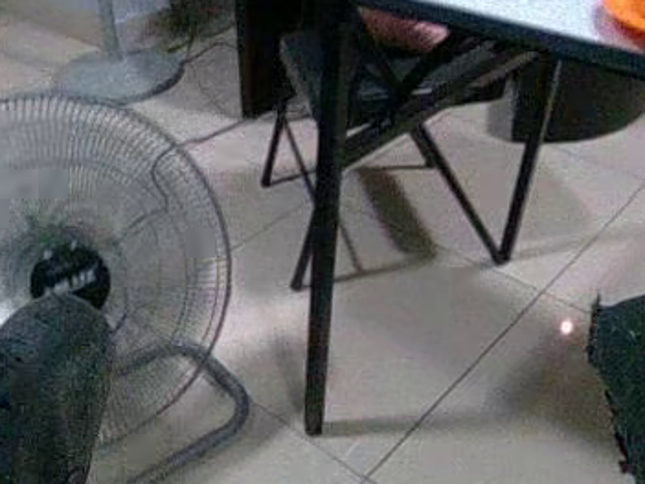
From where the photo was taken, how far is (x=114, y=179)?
86.9cm

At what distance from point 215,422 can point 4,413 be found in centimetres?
101.1

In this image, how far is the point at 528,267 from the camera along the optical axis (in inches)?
52.42

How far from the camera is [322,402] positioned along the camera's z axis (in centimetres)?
99.6

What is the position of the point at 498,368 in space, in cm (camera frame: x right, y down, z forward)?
(26.9, 19.5, 114.2)

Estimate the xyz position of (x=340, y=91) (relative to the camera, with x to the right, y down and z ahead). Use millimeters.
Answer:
(18, -150, 748)

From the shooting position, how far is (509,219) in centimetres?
130.9

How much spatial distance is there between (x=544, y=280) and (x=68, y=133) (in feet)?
2.758

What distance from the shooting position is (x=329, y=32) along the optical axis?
710mm

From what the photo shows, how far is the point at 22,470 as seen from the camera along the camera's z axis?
6.8cm

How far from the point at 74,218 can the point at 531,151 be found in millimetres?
728

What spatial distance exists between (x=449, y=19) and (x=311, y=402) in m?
0.583

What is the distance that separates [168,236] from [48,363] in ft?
2.751

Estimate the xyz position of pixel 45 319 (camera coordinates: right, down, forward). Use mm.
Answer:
(-32, 9, 83)

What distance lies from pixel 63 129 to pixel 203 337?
0.304 m

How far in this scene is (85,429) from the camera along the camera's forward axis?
0.275 feet

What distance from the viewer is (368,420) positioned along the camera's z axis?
3.488 feet

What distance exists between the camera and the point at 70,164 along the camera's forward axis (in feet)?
2.798
